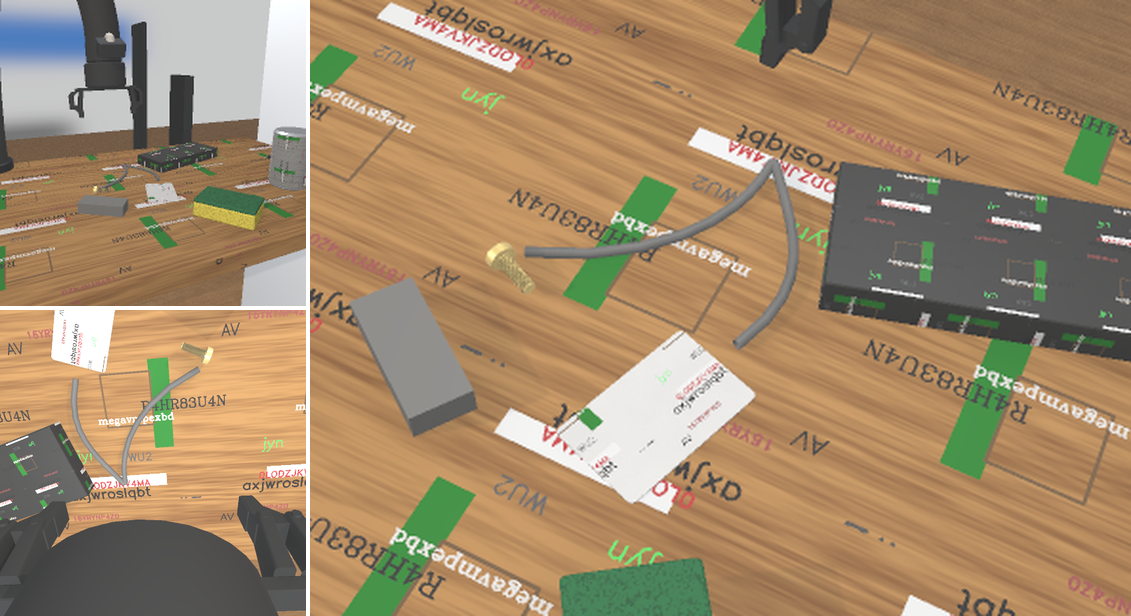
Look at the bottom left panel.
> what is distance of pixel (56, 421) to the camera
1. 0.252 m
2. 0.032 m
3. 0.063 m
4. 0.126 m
1
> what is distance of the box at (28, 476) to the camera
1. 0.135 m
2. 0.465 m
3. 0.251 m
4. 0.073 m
3
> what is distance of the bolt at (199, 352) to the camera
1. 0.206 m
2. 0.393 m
1
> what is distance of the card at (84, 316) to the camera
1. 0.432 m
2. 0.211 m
2
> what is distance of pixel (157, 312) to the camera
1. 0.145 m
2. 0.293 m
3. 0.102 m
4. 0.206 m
4
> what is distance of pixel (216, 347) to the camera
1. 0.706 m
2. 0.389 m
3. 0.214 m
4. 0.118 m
3
